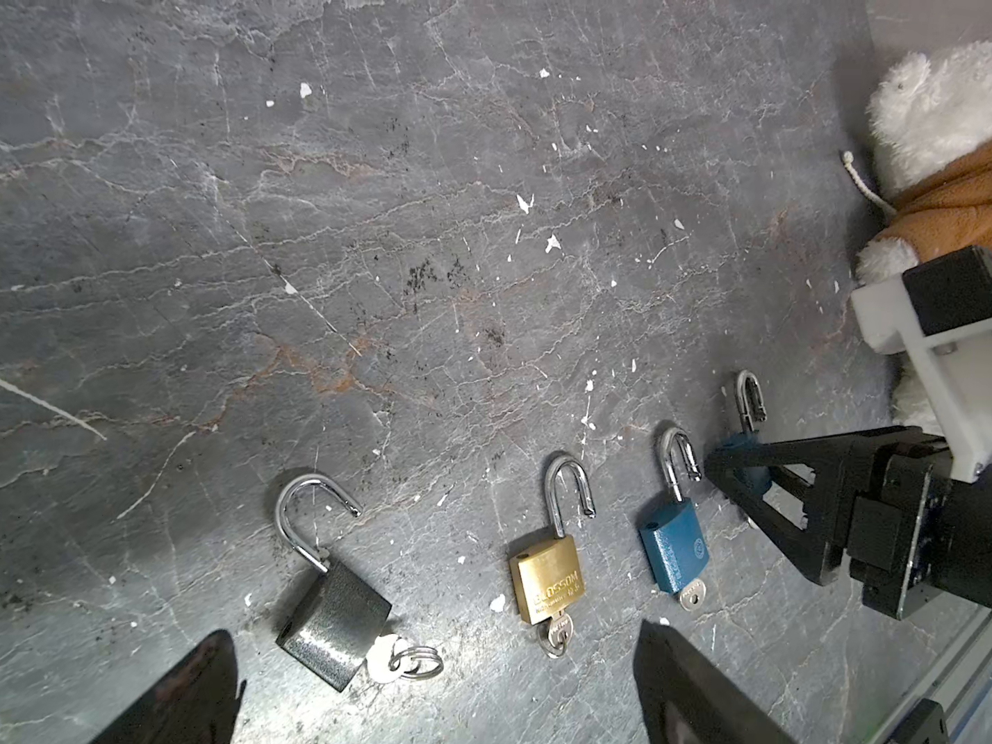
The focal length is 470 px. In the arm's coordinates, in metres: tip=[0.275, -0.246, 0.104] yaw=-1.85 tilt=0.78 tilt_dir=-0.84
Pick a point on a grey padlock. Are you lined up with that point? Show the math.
Grey padlock: at (340, 617)
Where the gripper would land if lowered vertically: (331, 587)
Offset right in the picture ≈ 0.004 m
Offset up in the picture ≈ -0.009 m
Picture right, in the arm's axes = (cos(yaw), sin(yaw)) = (cos(-1.85), sin(-1.85)) = (-0.276, -0.961)
Picture up, in the arm's axes = (-sin(yaw), cos(yaw)) = (0.961, -0.276)
Move = offset right × picture right + offset up × picture up = 0.004 × (-0.276, -0.961) + (-0.009) × (0.961, -0.276) = (-0.010, -0.001) m
Target = tip + move = (0.275, -0.246) + (-0.010, -0.001) = (0.265, -0.247) m
Distance to move = √((-0.010)² + (-0.001)²) = 0.010 m
Lined up (within 0.02 m)? 0.010 < 0.02, so yes
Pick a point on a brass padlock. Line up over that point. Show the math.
Brass padlock: at (548, 571)
Where the gripper would land if lowered vertically: (331, 587)
Offset right in the picture ≈ 0.100 m
Offset up in the picture ≈ -0.003 m
Picture right, in the arm's axes = (cos(yaw), sin(yaw)) = (cos(-1.85), sin(-1.85)) = (-0.276, -0.961)
Picture up, in the arm's axes = (-sin(yaw), cos(yaw)) = (0.961, -0.276)
Move = offset right × picture right + offset up × picture up = 0.100 × (-0.276, -0.961) + (-0.003) × (0.961, -0.276) = (-0.030, -0.095) m
Target = tip + move = (0.275, -0.246) + (-0.030, -0.095) = (0.245, -0.341) m
Distance to move = √((-0.030)² + (-0.095)²) = 0.100 m
Lined up before the move (within 0.02 m)? 0.100 ≥ 0.02, so no
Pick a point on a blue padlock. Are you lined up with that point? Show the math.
Blue padlock: at (673, 533)
Where the gripper would land if lowered vertically: (331, 587)
Offset right in the picture ≈ 0.183 m
Offset up in the picture ≈ 0.009 m
Picture right, in the arm's axes = (cos(yaw), sin(yaw)) = (cos(-1.85), sin(-1.85)) = (-0.276, -0.961)
Picture up, in the arm's axes = (-sin(yaw), cos(yaw)) = (0.961, -0.276)
Move = offset right × picture right + offset up × picture up = 0.183 × (-0.276, -0.961) + 0.009 × (0.961, -0.276) = (-0.042, -0.178) m
Target = tip + move = (0.275, -0.246) + (-0.042, -0.178) = (0.233, -0.424) m
Distance to move = √((-0.042)² + (-0.178)²) = 0.183 m
Lined up (within 0.02 m)? 0.183 ≥ 0.02, so no
